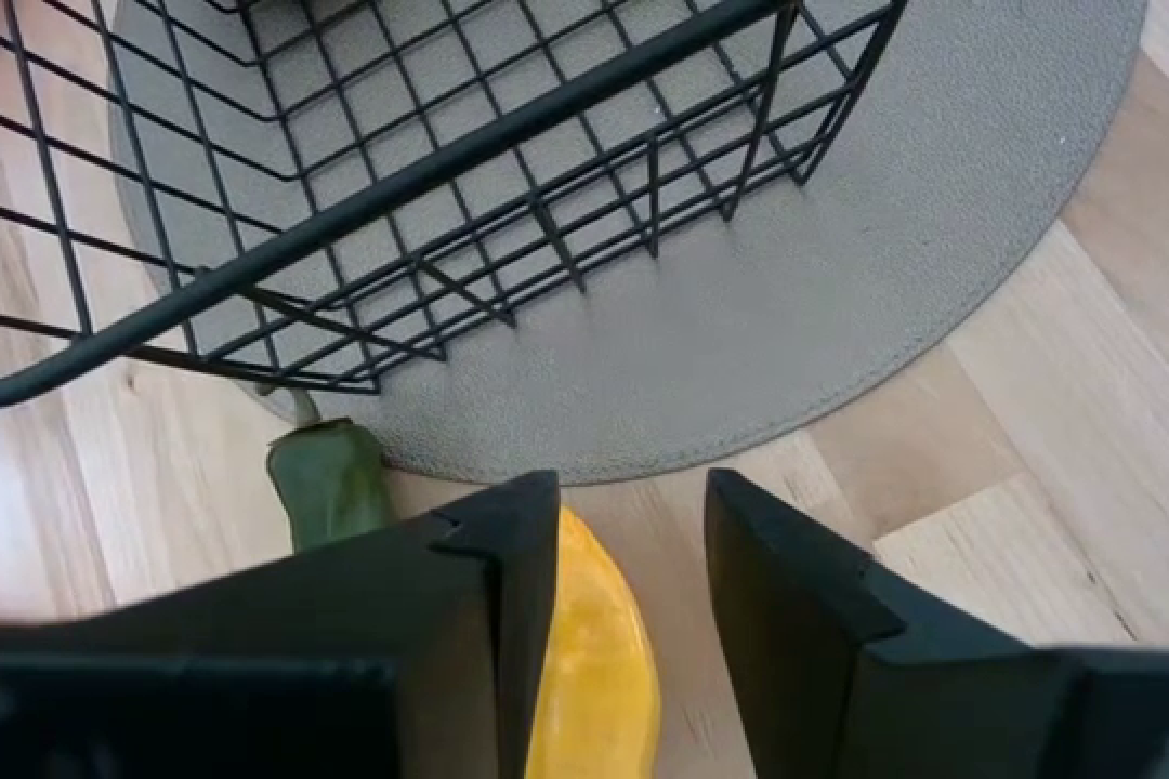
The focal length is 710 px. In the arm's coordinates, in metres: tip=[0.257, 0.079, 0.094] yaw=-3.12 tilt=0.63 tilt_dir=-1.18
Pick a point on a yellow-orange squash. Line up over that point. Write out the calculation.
Yellow-orange squash: pixel (602, 648)
Where the gripper would land: (684, 533)
Offset right in the picture ≈ -0.016 m
Offset up in the picture ≈ -0.028 m
Picture right, in the arm's axes = (cos(yaw), sin(yaw)) = (cos(-3.12), sin(-3.12)) = (-1.000, -0.022)
Picture up, in the arm's axes = (-sin(yaw), cos(yaw)) = (0.022, -1.000)
Move = offset right × picture right + offset up × picture up = -0.016 × (-1.000, -0.022) + (-0.028) × (0.022, -1.000) = (0.015, 0.028) m
New position = tip + move = (0.257, 0.079) + (0.015, 0.028) = (0.272, 0.107) m
Distance to move = √(0.015² + 0.028²) = 0.032 m
Lined up before moving (within 0.02 m)? 0.032 ≥ 0.02, so no
